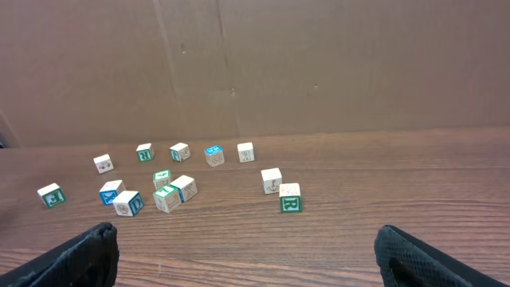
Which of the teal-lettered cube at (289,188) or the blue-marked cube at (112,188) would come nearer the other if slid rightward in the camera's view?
the blue-marked cube
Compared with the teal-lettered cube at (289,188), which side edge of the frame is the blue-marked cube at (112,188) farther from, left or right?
right
